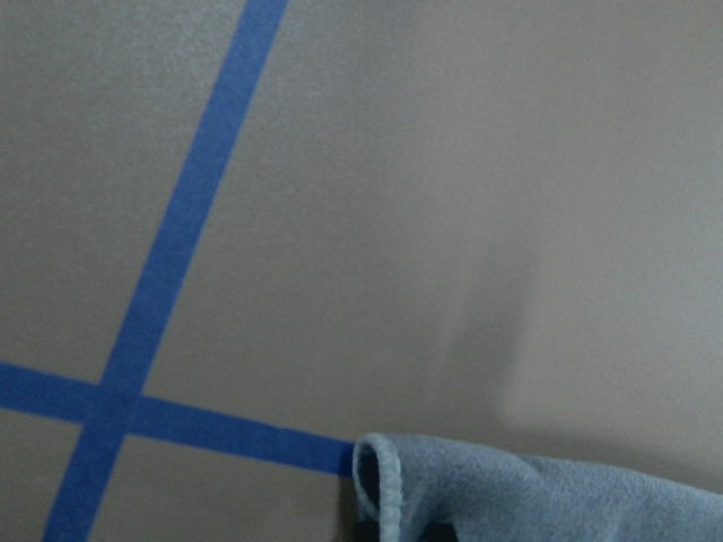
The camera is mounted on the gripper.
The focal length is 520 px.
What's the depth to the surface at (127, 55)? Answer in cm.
13cm
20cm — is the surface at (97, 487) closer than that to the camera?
yes
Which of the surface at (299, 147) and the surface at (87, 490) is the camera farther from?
the surface at (299, 147)
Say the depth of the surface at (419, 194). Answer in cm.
16cm
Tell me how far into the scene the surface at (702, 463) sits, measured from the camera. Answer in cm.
22cm
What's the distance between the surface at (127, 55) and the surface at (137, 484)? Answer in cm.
11cm
